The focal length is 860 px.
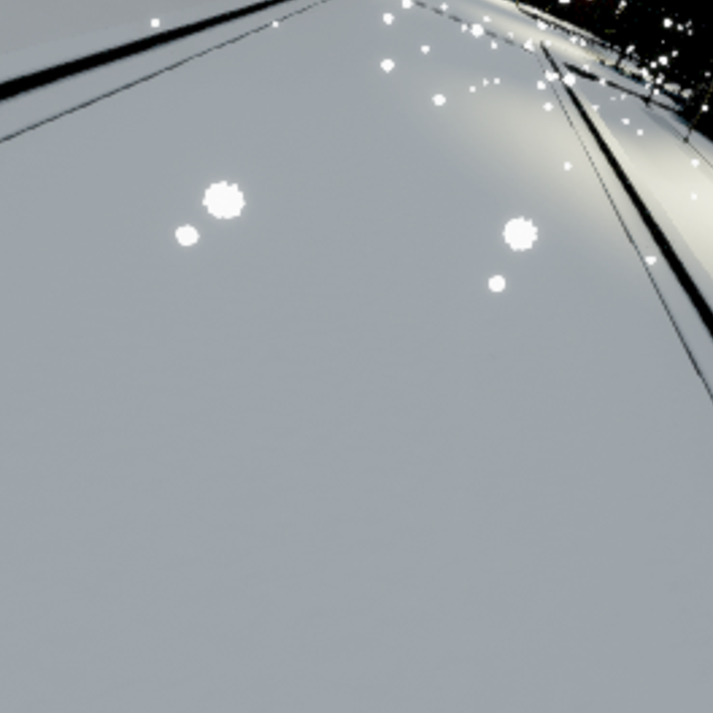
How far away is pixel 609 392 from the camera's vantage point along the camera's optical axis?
7220mm

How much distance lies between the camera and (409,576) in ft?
15.0

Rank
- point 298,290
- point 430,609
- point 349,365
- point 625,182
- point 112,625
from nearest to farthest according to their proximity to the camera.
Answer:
point 112,625 → point 430,609 → point 349,365 → point 298,290 → point 625,182

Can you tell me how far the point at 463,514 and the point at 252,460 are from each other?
123cm

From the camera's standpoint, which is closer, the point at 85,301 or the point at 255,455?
the point at 255,455

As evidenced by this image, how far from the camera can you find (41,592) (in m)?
3.77

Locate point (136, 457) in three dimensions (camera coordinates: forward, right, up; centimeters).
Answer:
(458, -106, -45)

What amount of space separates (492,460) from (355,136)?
6521 mm

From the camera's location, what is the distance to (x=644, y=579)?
5.22m

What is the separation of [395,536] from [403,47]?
16593mm

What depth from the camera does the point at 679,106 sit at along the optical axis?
97.0ft

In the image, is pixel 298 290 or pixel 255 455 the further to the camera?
pixel 298 290

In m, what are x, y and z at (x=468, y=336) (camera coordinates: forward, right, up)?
(7.17, 0.94, 0.20)

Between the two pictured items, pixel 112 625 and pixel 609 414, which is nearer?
pixel 112 625

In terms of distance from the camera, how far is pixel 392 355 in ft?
21.1

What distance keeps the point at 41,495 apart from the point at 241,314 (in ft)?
7.37

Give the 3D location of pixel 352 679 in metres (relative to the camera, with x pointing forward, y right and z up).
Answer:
(3.95, 0.01, -1.29)

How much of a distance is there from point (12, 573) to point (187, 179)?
471 cm

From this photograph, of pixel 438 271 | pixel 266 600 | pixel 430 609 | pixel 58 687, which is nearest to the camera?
pixel 58 687

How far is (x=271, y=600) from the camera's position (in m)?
4.14

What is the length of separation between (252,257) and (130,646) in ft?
12.3

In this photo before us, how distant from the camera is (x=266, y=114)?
10480mm

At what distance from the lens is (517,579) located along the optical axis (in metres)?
4.83
